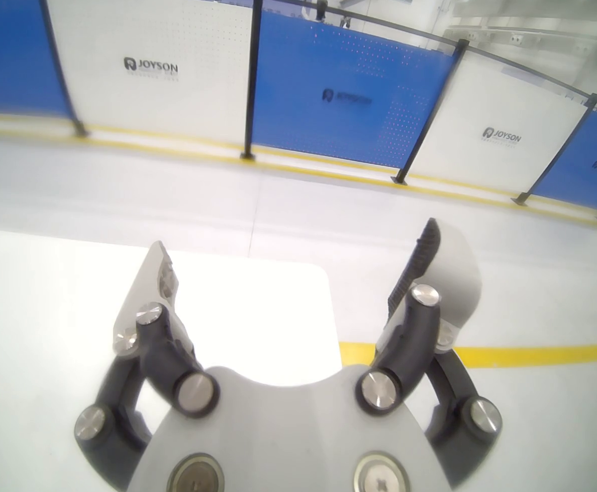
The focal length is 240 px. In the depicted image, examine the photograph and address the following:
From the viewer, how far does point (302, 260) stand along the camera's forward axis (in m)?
1.357

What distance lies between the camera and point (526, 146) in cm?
213.1

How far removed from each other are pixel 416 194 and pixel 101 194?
7.893ft

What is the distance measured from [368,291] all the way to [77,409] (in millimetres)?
1204

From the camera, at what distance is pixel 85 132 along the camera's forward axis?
6.044 ft

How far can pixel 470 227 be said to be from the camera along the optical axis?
75.59 inches

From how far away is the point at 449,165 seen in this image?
2.274 metres

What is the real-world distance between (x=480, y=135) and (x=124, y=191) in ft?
9.543

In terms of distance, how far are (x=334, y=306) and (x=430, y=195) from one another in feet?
5.258

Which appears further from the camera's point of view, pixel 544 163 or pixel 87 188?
pixel 544 163

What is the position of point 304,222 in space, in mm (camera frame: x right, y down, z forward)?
(38, -155, 1587)

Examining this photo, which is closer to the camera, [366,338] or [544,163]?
[366,338]

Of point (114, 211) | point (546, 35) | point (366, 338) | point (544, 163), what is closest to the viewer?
point (366, 338)

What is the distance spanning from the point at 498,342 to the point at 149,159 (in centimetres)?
249.5

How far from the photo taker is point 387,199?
1.985 metres

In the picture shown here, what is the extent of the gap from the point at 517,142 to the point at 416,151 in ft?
3.266

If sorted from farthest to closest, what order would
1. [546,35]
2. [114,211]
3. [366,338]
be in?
[546,35] > [114,211] > [366,338]

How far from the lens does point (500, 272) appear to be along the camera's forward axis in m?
1.566

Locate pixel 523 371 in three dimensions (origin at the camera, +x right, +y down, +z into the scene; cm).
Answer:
(104.3, 58.8, 108.6)

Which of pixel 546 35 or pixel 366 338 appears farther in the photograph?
pixel 546 35

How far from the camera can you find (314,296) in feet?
1.481

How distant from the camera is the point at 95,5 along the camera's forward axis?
1.306 metres

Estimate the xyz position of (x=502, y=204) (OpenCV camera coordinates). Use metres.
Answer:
(2.035, -0.413, 2.304)
